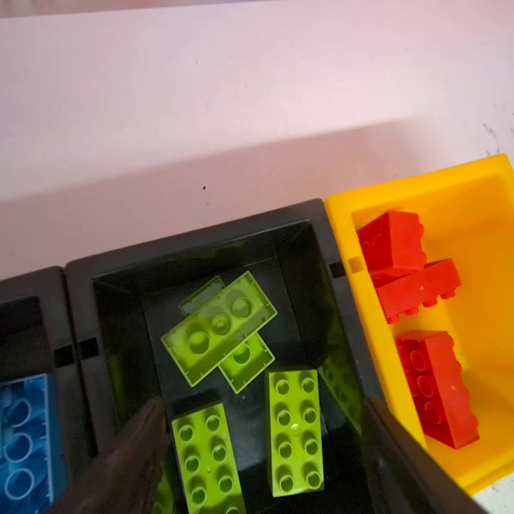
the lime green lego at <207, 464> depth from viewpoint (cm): 17
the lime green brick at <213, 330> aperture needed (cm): 3
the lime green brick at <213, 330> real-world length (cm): 6
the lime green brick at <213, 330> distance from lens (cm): 17
